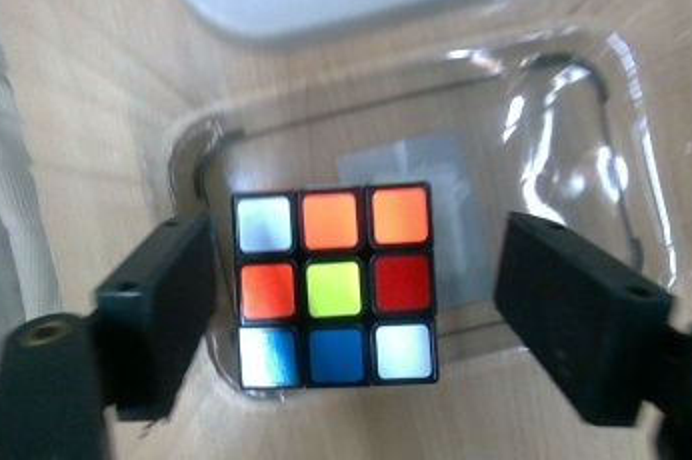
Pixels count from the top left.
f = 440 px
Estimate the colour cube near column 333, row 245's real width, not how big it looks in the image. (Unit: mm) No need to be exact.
54 millimeters

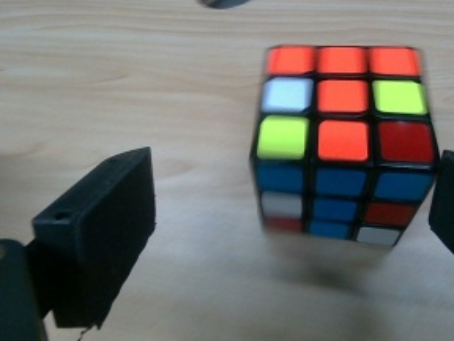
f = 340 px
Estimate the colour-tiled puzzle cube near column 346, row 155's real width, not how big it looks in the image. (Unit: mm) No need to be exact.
55 millimeters

